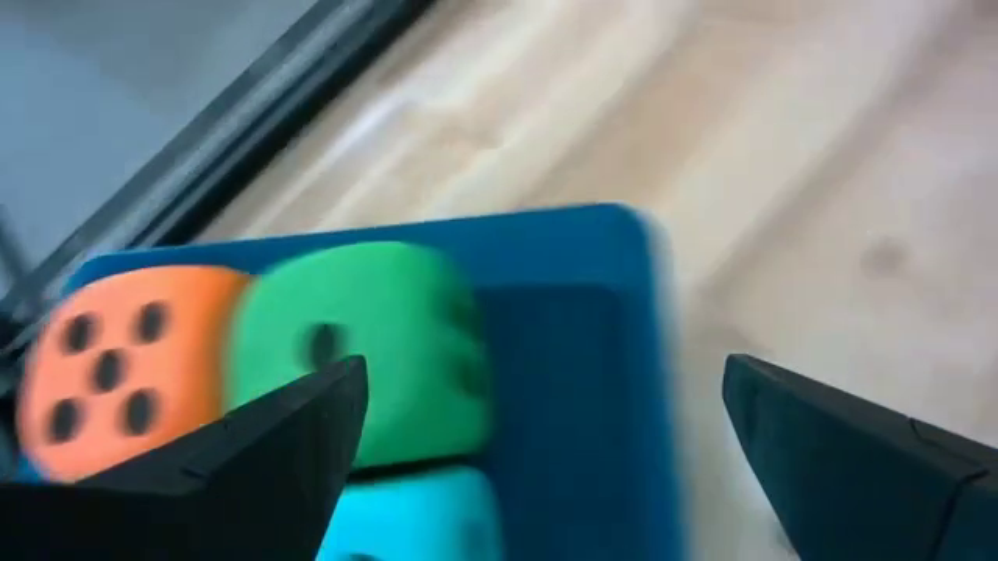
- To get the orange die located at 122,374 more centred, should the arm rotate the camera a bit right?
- No.
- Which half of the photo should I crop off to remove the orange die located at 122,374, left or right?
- Left.
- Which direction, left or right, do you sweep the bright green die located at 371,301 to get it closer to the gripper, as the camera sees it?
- Right.
